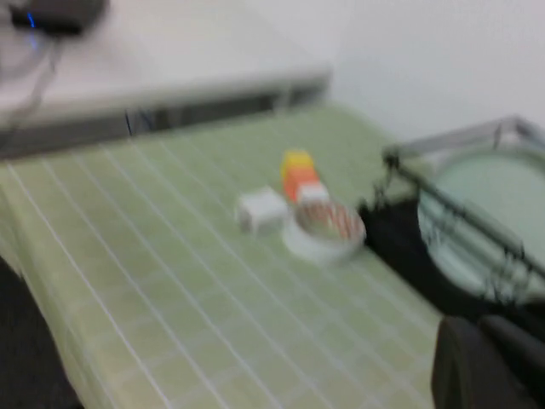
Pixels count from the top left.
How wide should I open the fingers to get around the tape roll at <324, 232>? 9.8 centimeters
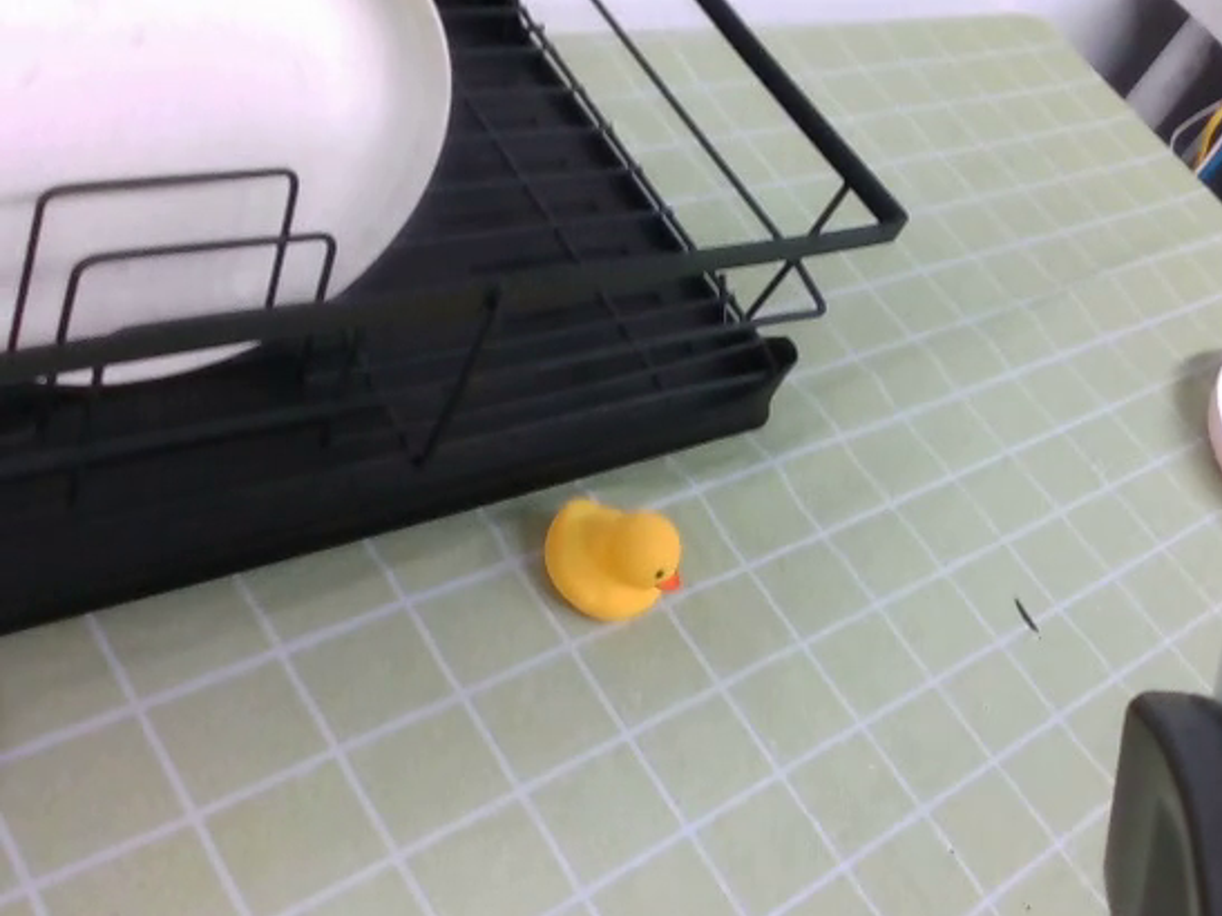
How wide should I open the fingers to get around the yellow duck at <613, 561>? 5.2 centimeters
